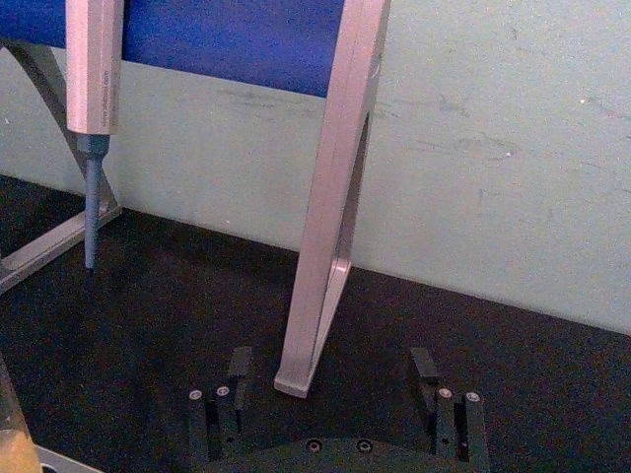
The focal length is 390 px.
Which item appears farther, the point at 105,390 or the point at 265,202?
the point at 265,202

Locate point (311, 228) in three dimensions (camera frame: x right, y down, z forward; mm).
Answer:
(-1, -5, 244)

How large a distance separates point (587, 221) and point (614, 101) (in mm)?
105

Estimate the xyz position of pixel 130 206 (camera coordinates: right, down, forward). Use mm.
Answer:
(-225, -38, 476)

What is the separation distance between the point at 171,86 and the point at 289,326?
27.1 centimetres

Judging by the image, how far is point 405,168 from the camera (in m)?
0.36

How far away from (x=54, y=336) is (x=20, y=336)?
0.083ft

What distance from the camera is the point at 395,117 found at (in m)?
0.34

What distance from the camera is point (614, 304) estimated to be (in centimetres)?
38.0

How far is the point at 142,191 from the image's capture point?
1.514ft

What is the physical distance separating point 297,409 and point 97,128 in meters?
0.23

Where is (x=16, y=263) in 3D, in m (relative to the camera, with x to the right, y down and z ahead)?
(-0.274, 0.025, 0.354)

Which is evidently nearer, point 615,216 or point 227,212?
point 615,216

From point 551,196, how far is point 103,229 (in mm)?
460

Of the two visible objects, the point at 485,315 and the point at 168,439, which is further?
the point at 485,315

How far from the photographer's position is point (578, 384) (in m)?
0.33

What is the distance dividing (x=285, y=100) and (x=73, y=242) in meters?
0.27

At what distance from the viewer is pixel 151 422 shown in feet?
0.87

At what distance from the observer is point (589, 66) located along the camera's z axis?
28.9cm

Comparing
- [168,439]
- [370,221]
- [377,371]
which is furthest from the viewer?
[370,221]

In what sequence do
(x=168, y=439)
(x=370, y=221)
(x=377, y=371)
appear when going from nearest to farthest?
(x=168, y=439) < (x=377, y=371) < (x=370, y=221)

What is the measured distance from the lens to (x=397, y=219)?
0.39 meters

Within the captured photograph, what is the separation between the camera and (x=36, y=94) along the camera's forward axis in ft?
1.43
